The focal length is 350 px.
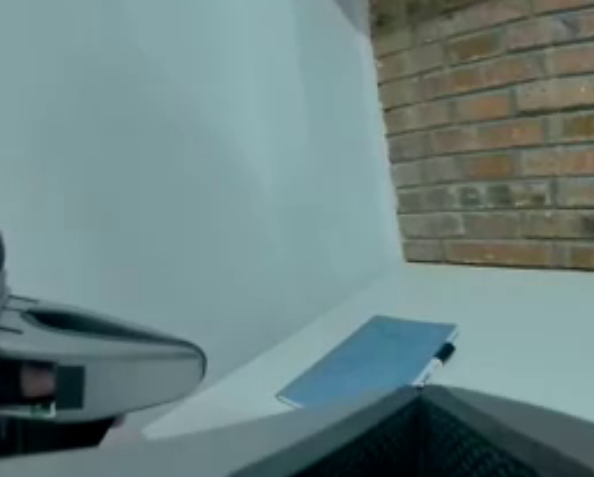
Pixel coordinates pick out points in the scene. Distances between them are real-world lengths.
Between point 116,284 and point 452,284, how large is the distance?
57.9 centimetres

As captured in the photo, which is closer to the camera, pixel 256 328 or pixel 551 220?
pixel 551 220

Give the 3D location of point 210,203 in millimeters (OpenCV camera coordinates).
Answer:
(-164, -63, 688)

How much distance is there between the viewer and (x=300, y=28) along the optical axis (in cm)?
61.2

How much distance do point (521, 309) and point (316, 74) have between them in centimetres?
55.9

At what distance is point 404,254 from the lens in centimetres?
78.8

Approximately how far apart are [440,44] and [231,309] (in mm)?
666

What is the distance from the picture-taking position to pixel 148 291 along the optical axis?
62.0 cm

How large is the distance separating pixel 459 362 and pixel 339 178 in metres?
0.425

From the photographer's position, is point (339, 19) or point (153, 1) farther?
point (339, 19)

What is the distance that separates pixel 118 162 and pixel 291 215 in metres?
0.324

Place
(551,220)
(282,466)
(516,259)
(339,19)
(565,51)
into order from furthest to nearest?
(339,19)
(516,259)
(551,220)
(565,51)
(282,466)

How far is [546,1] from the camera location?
0.407 metres

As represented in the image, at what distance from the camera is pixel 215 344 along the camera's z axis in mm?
695

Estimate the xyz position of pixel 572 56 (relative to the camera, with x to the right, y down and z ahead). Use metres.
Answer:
(0.428, -0.310, 0.403)

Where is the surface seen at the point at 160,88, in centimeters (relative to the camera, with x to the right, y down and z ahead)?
(-25.4, -25.5, 61.4)

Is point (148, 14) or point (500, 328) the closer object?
point (500, 328)

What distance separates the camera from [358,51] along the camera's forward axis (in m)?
0.691

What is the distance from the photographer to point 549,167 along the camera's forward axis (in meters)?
0.485

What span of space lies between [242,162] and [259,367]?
399 millimetres

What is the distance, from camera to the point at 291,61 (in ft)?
2.042

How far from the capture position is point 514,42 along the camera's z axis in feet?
1.551

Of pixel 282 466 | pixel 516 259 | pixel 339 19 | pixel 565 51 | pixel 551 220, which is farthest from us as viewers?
pixel 339 19
